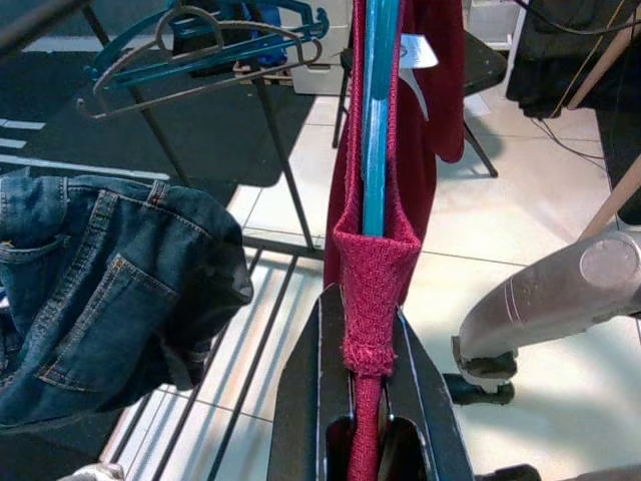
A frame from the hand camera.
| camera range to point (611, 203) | 97.1 centimeters |
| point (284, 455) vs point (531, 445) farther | Point (531, 445) |
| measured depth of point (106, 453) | 93.2 centimeters |
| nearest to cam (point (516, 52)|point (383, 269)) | Point (383, 269) |
